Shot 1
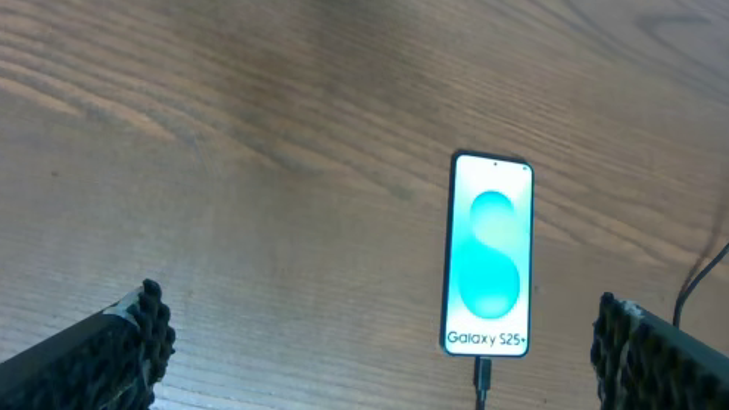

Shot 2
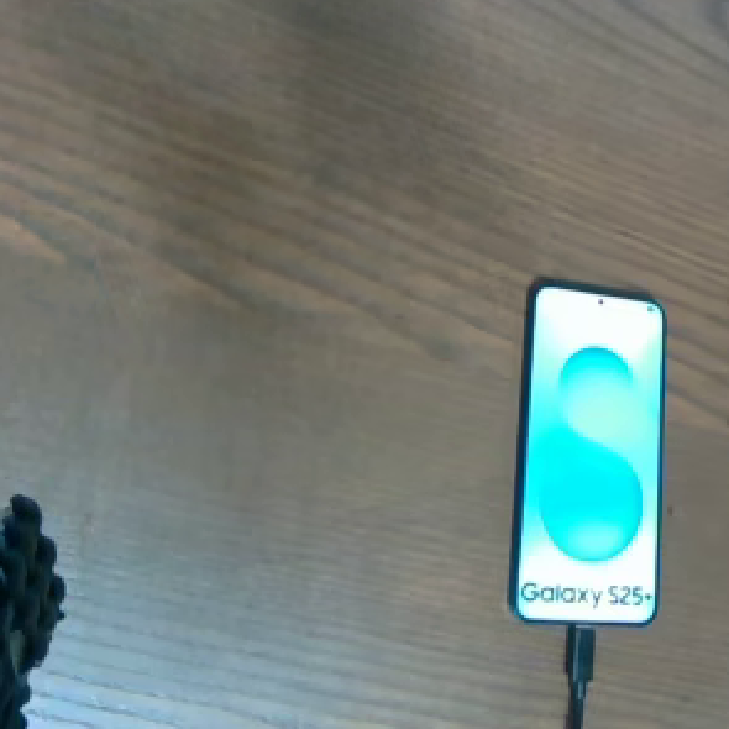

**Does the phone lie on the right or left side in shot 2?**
right

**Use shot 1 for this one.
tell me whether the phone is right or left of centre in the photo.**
right

